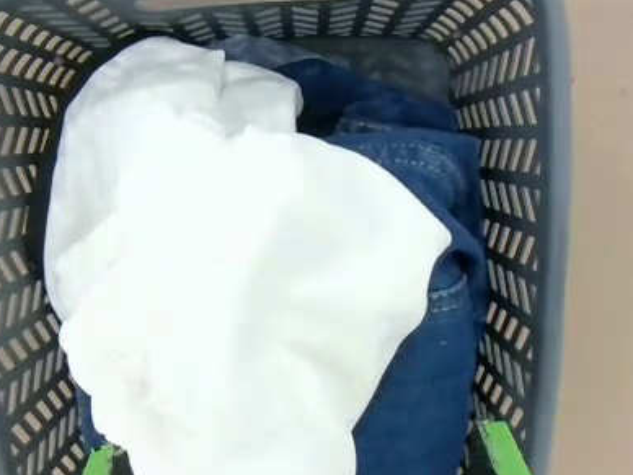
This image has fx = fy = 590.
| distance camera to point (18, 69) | 23.2 cm. |
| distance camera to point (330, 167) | 17.9 cm. |
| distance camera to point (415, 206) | 18.6 cm. |
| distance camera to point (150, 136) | 18.0 cm. |
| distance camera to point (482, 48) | 24.8 cm. |
